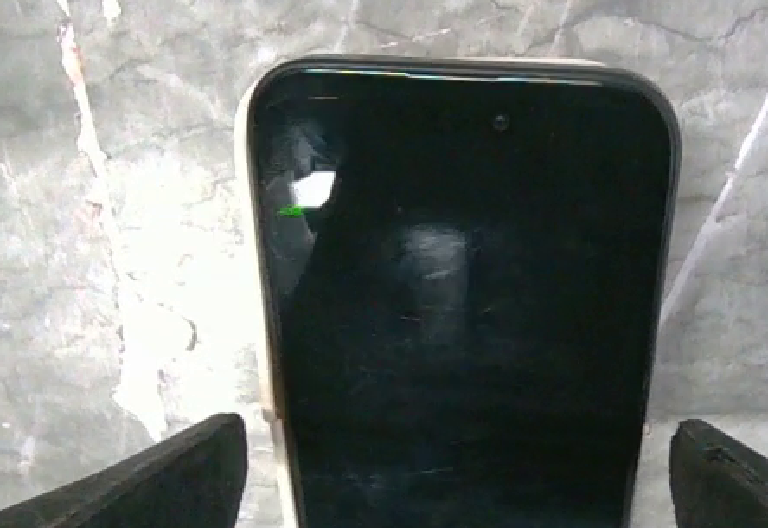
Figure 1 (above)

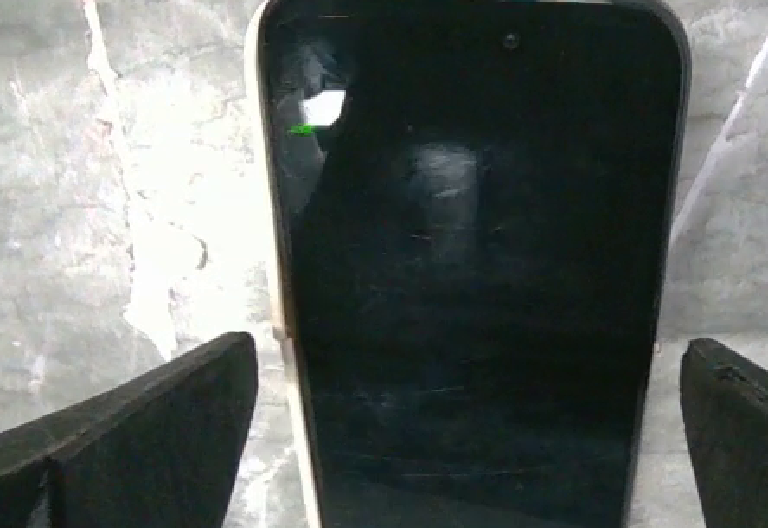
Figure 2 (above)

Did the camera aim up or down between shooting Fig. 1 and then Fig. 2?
down
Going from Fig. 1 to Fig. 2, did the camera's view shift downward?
yes
